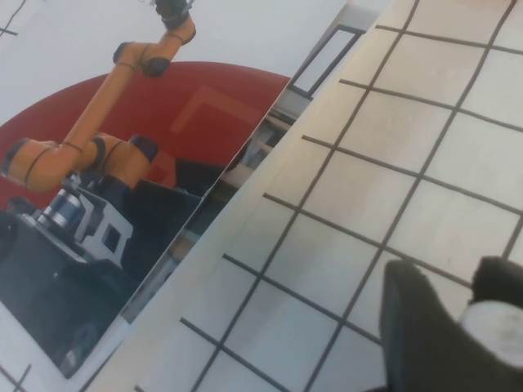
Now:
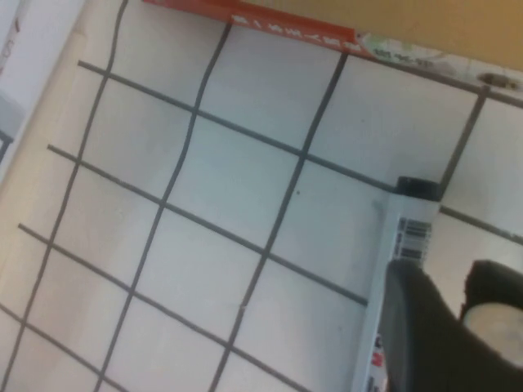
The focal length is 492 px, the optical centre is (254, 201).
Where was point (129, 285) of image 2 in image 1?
[417, 172]
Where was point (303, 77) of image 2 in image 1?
out of view
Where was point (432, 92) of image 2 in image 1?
out of view
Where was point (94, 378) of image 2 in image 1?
[373, 250]
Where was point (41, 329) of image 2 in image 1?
[316, 214]
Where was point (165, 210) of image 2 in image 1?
[458, 113]
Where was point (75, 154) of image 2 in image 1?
[367, 84]
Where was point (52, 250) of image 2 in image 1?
[336, 152]
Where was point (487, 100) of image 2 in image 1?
out of view
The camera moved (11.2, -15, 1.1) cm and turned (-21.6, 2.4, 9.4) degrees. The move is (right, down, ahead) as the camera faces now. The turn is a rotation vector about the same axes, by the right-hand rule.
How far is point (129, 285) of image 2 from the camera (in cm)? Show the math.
Match in image 1: (417, 172)
Lens distortion: small
Corrected for the turn = (417, 172) rotated by (21.6, -2.4, -9.4) degrees = (387, -54)
Disparity in y = -54 − 285 = -339 px
Pixels from centre = -54 − 201 = -255 px
Depth = (focal length × move down − pixels from centre × move ahead) ÷ disparity = (492 × (-15) − (-255) × 1.1) ÷ (-339) = (-7380 − (-280.5)) ÷ (-339) = -7099.5 ÷ (-339) = 20.9 cm
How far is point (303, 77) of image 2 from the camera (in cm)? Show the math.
Match in image 1: out of view, so can't triangulate
Depth ≈ 18.2 cm
